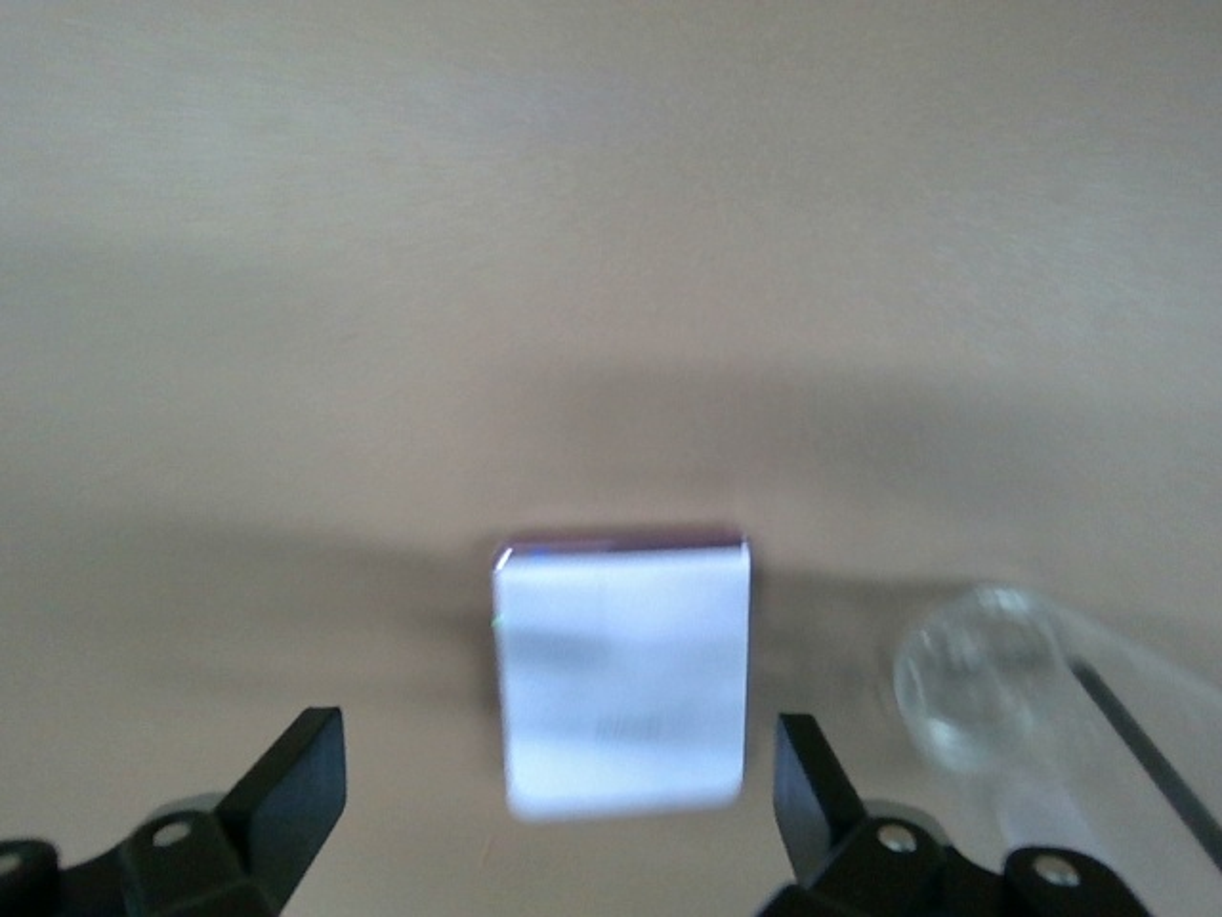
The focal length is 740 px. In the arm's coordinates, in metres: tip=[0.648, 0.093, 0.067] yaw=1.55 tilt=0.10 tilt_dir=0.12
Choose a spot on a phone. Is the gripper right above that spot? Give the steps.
Phone: at (623, 675)
Spot straight below the gripper: (574, 622)
Error right in the picture ≈ 0.014 m
Error up in the picture ≈ -0.019 m
Picture right, in the arm's axes = (cos(yaw), sin(yaw)) = (cos(1.55), sin(1.55)) = (0.021, 1.000)
Picture up, in the arm's axes = (-sin(yaw), cos(yaw)) = (-1.000, 0.021)
Move = error right * picture right + error up * picture up = 0.014 * (0.021, 1.000) + (-0.019) * (-1.000, 0.021) = (0.019, 0.014) m
New position = tip + move = (0.648, 0.093) + (0.019, 0.014) = (0.667, 0.107) m
Distance to move = sqrt(0.019^2 + 0.014^2) = 0.024 m
Lined up (within 0.02 m)? 0.024 >= 0.02, so no
